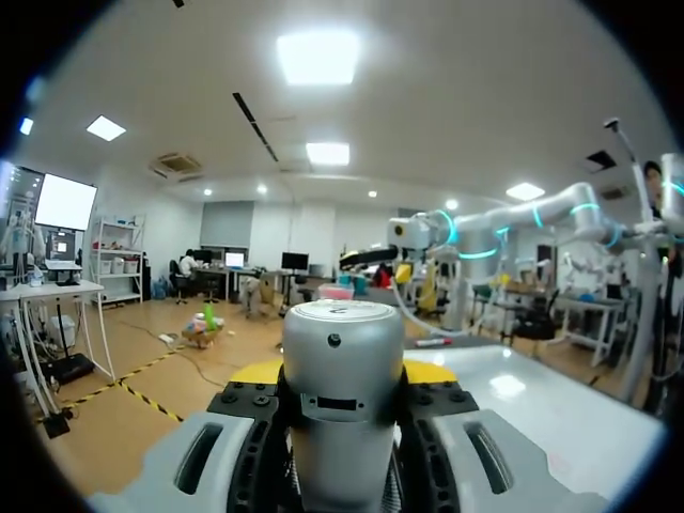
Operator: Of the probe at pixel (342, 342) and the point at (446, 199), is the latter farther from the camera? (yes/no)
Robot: Yes
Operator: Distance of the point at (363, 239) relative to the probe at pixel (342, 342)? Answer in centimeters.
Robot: 506.1 centimeters
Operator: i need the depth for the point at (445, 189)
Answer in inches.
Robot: 157.4 inches
